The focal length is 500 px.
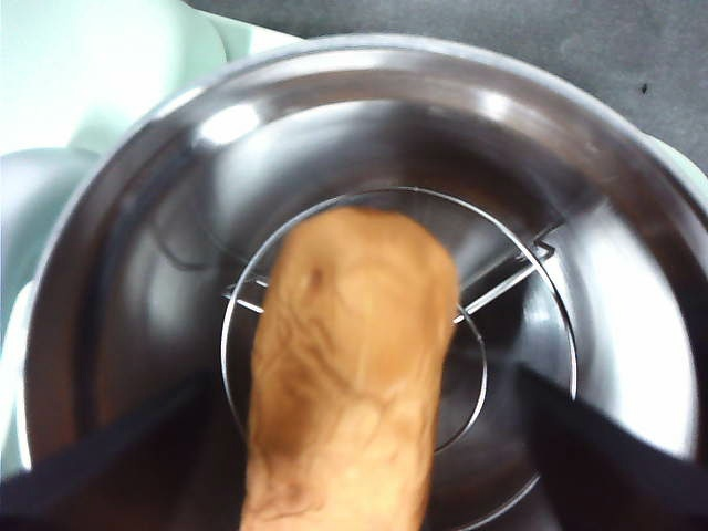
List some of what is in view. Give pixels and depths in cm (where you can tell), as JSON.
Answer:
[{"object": "orange-brown potato", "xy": [349, 364], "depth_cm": 10.7}, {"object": "wire rack", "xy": [502, 290]}]

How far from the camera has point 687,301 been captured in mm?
103

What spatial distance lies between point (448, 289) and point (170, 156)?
0.232ft

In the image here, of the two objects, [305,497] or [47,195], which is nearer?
[305,497]

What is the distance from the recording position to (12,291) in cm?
13.5

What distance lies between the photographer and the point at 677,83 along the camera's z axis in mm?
204

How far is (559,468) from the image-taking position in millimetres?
100

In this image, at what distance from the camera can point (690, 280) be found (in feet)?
0.33

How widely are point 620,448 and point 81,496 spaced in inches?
3.35

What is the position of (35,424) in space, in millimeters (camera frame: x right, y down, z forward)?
(-72, 35, 109)

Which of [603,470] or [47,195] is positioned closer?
[603,470]

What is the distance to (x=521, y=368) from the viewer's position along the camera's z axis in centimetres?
14.3

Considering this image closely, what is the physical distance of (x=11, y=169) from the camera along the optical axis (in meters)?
0.14

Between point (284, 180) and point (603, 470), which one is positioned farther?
point (284, 180)

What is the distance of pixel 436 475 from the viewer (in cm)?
16.1

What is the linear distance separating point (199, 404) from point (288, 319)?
0.096ft

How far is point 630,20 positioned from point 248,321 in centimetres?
19.4

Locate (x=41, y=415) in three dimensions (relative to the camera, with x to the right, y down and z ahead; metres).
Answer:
(-0.071, 0.033, 0.110)
